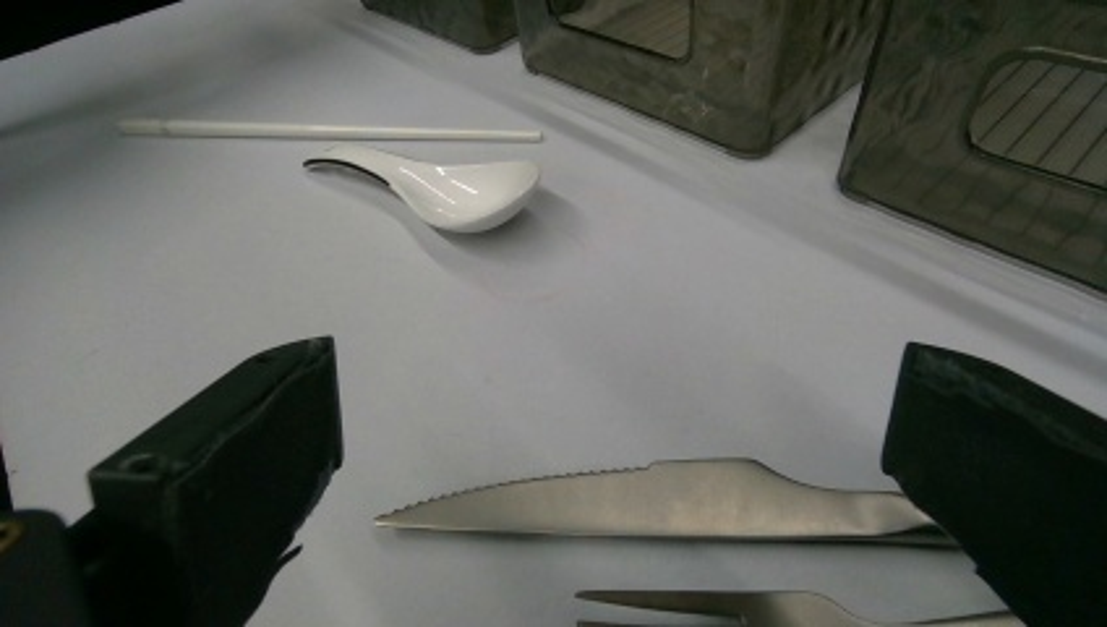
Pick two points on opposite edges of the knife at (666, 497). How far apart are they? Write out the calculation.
True size ≈ 1.9 cm
Opposite edges: (665, 536), (667, 460)
Apparent size = √((667 − 665)² + (536 − 460)²) = 76 px
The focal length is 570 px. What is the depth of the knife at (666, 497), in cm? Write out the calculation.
Distance = focal length × true size / apparent size = 570 × 1.9 / 76 = 14.2 cm
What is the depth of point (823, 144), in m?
0.229
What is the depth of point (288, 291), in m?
0.215
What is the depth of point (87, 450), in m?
0.178
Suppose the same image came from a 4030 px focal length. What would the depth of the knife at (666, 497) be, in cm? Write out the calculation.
Distance = focal length × true size / apparent size = 4030 × 1.9 / 76 = 100.8 cm
